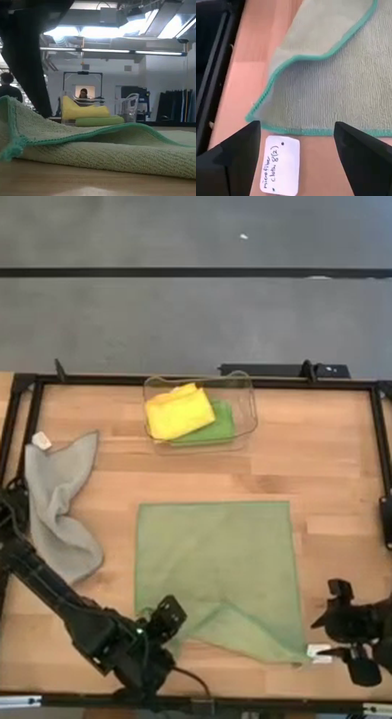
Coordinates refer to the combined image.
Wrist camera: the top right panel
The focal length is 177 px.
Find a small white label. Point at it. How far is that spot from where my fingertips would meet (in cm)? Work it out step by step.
Where the fingertips would meet: pixel (301, 128), depth ≈ 10.9 cm
Small white label: pixel (280, 164), depth ≈ 16.5 cm
Forward = object depth - fingertip depth = 16.5 - 10.9 = 5.6 cm
Right of the fingertips ≈ -1.4 cm
Down from the fingertips ≈ 4.4 cm
Straight-line distance = sqrt(forward^2 + right^2 + down^2) = sqrt(5.6^2 + (-1.4)^2 + 4.4^2) = 7.3 cm
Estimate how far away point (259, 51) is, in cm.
22.0
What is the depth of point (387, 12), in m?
0.203
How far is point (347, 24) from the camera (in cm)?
20.8
